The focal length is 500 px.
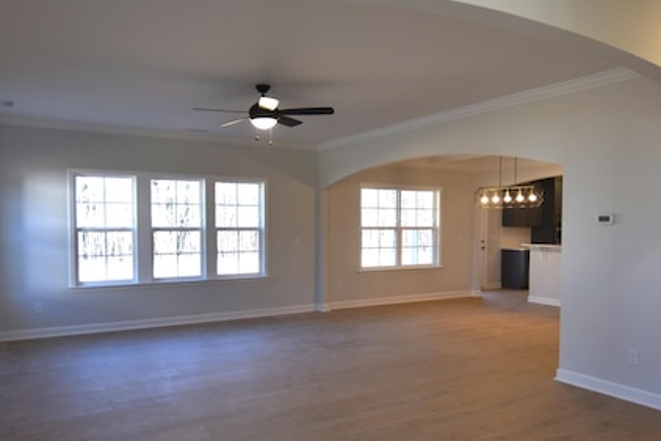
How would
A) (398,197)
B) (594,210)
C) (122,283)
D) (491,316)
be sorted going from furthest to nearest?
(398,197), (491,316), (122,283), (594,210)

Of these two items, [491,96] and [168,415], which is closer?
[168,415]

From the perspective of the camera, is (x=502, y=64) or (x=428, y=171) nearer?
(x=502, y=64)

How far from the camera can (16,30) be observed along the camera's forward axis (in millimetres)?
3325

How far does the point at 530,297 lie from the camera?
9443 mm

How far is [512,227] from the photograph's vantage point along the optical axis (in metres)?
11.6

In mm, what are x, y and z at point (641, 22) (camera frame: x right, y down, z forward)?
(1581, -1003, 2630)

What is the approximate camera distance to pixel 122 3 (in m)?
2.95

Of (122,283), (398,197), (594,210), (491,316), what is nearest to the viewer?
(594,210)

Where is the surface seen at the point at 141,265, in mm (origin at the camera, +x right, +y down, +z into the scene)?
(-2654, 633, 6865)

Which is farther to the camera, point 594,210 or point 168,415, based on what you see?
point 594,210

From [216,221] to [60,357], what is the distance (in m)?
2.97

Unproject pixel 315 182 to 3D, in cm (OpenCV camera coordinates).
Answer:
(-25, -63, 831)

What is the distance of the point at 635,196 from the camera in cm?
413

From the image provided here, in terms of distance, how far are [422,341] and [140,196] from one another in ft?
14.1

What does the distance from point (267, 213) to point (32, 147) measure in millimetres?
3305

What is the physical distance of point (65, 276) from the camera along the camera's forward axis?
6341 mm

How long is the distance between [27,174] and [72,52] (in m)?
3.09

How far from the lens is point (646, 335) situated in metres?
4.03

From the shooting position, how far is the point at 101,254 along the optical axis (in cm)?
665

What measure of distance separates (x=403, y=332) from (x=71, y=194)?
4758 mm

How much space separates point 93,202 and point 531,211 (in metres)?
8.94

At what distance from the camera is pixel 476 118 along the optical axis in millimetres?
5426
